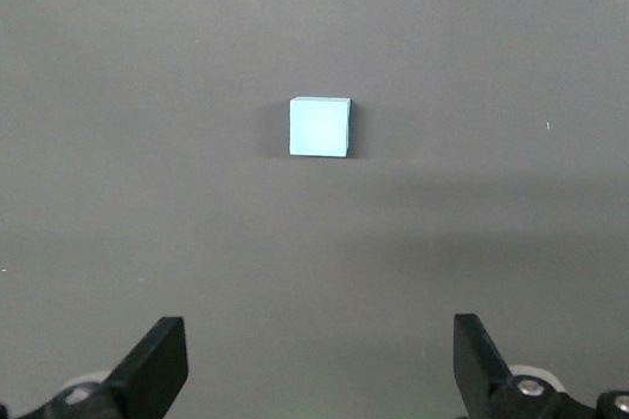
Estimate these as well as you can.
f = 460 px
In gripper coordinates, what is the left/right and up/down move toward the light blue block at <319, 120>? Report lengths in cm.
Move 2.3 centimeters left and 8.8 centimeters up.
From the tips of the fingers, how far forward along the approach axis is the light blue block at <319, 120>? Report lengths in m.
0.325 meters along the approach axis.
